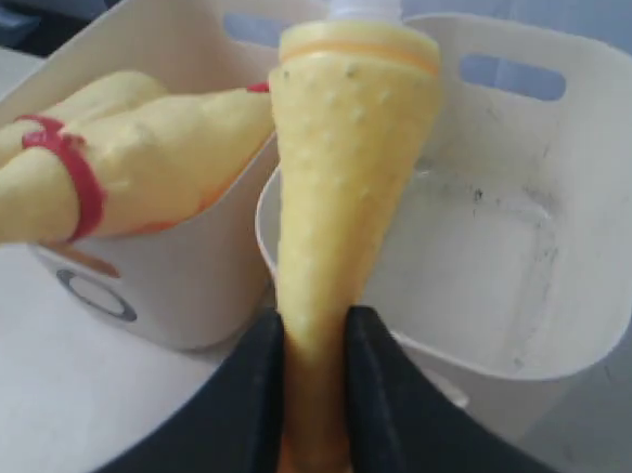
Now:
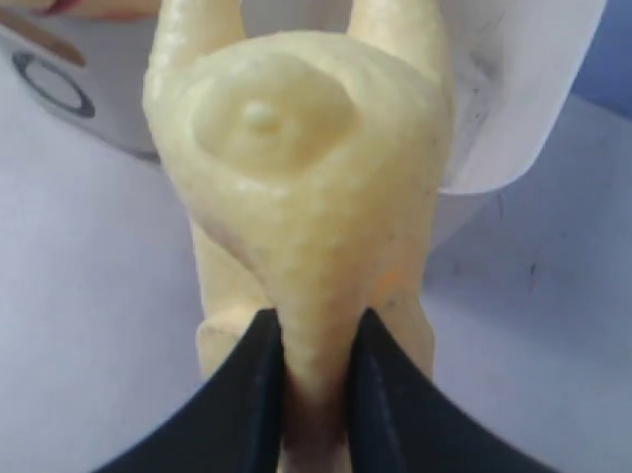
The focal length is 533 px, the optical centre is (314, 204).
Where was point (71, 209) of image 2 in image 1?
[118, 425]
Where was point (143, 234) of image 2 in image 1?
hidden
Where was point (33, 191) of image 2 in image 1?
[80, 408]
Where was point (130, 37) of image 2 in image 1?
[161, 245]
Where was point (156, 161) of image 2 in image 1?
[205, 355]
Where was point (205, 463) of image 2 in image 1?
on the gripper
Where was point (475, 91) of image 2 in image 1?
[537, 227]
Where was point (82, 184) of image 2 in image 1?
[130, 393]
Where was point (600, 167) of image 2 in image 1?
out of view
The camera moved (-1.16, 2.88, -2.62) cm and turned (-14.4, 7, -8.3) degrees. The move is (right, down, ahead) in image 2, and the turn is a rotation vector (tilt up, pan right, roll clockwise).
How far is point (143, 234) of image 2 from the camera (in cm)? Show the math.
In image 1: hidden, so can't triangulate
Depth ≈ 38.3 cm
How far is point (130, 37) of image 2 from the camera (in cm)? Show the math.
In image 1: (161, 245)
Lens distortion: small
With the camera's turn undone = (161, 245) rotated by (14.4, -7, 8.3) degrees = (89, 80)
Parallax in y = 80 - 37 = 43 px
Pixels from centre = 80 - 204 = -124 px
Depth = (focal length * move down - pixels from centre * move ahead) / parallax = (533 * 2.88 - (-124) * (-2.62)) / 43 = (1535.04 - 324.88) / 43 = 1210.16 / 43 = 28.1 cm
